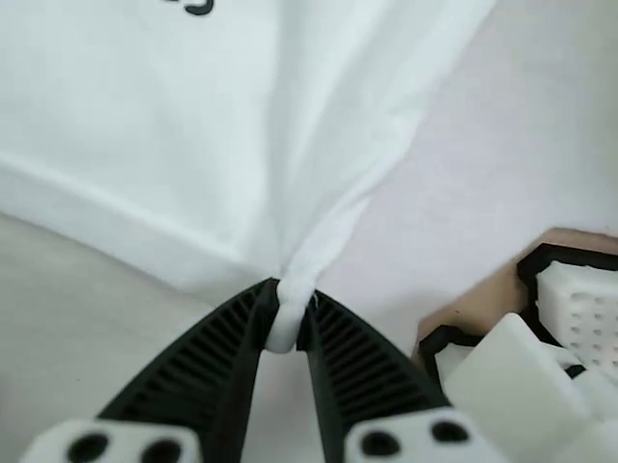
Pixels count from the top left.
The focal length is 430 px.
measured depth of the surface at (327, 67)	13.2 cm
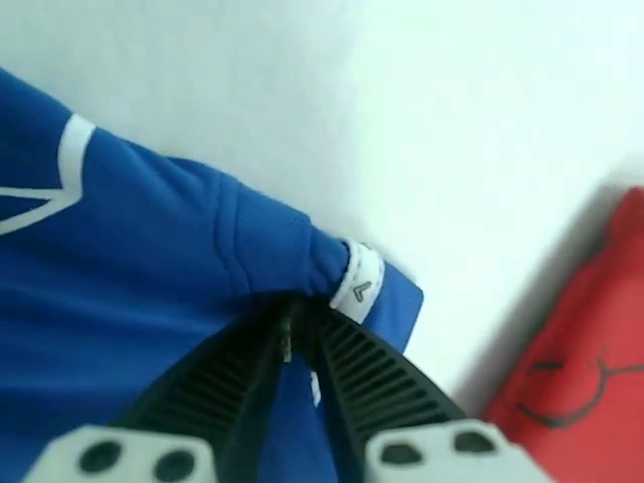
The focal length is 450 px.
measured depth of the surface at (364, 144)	10.7 cm
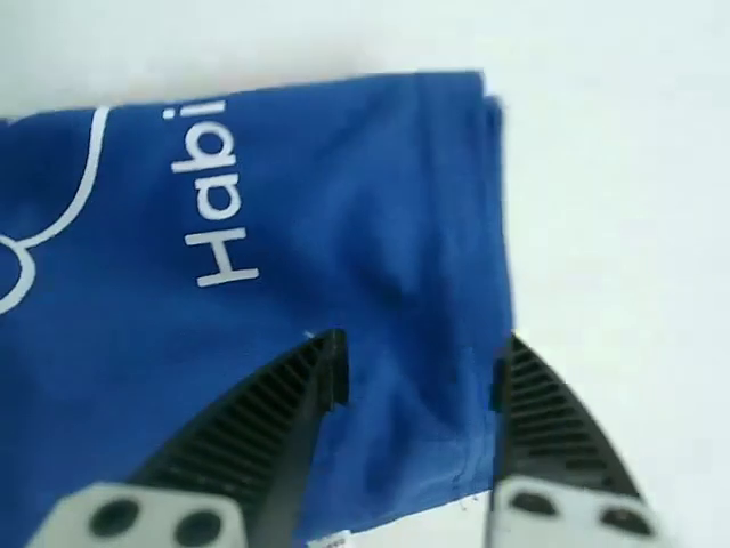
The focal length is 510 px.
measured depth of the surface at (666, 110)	20.9 cm
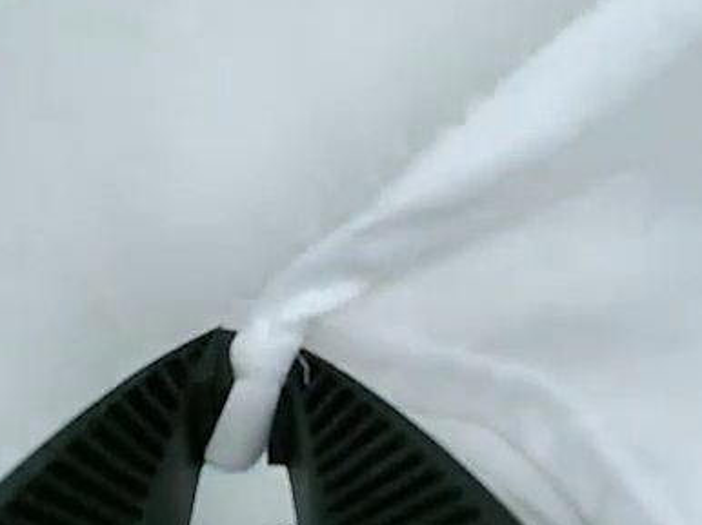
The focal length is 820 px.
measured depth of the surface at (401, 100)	28.8 cm
